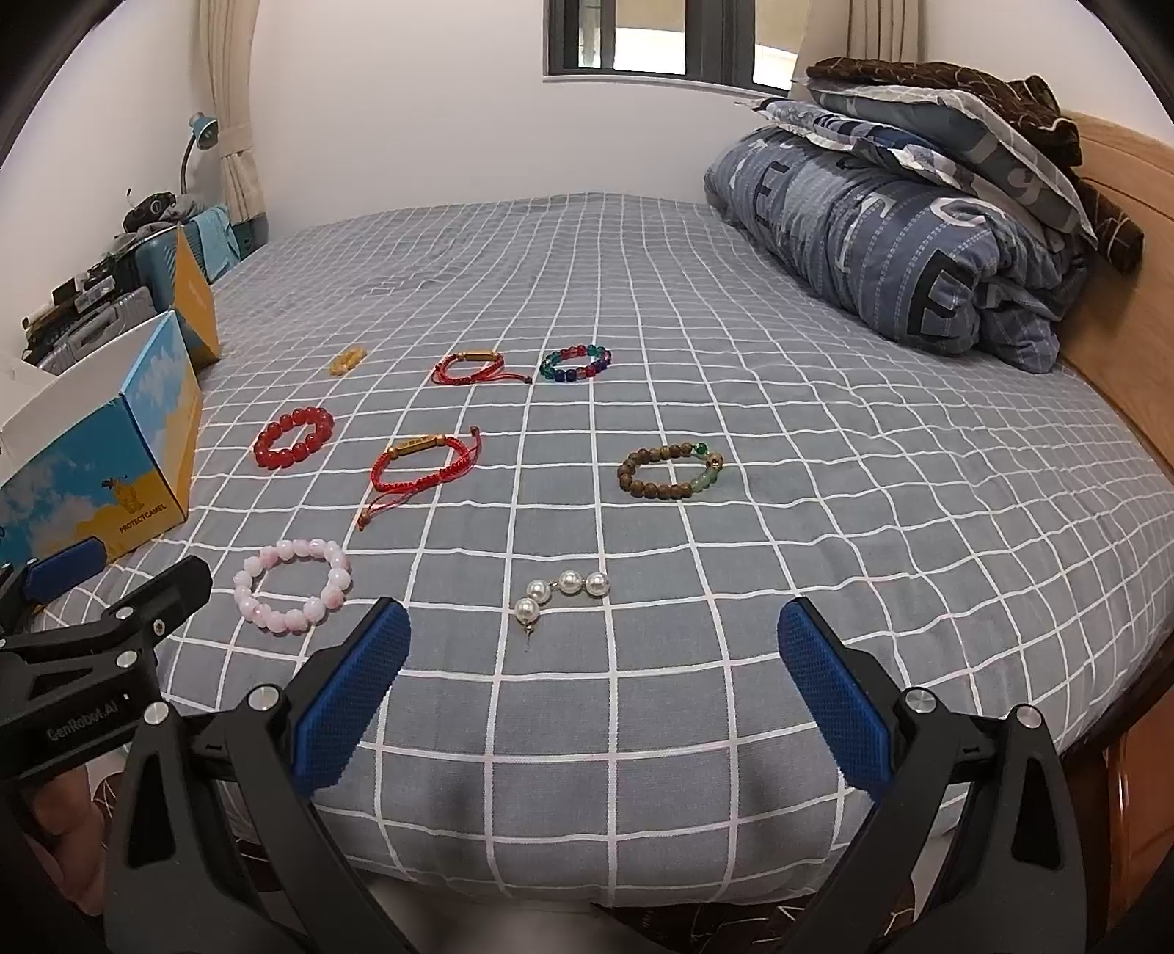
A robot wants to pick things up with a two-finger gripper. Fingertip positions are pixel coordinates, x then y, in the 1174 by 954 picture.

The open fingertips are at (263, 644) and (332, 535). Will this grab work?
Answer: Yes

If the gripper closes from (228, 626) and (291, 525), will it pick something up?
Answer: No

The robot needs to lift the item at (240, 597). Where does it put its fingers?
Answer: [[254, 643], [330, 533]]

